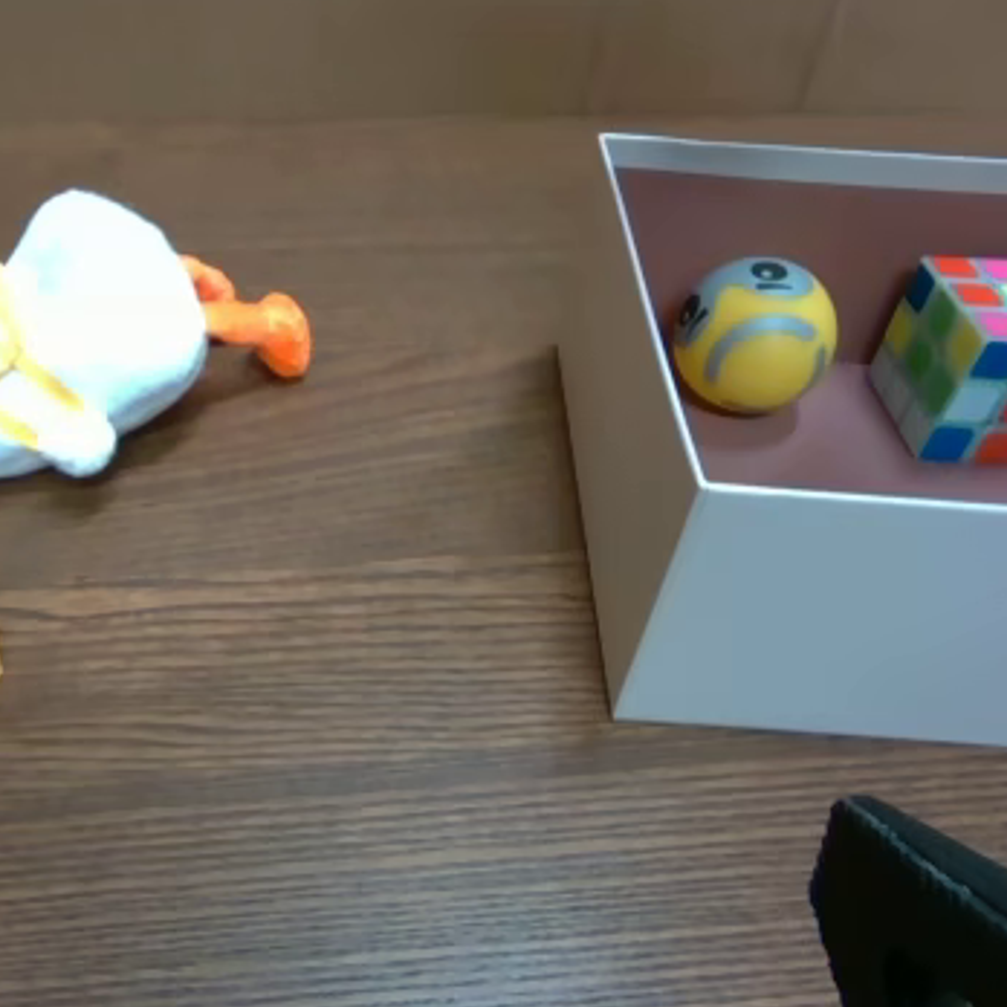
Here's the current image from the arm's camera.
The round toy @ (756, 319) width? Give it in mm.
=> 56 mm
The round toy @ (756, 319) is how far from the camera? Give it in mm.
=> 334 mm
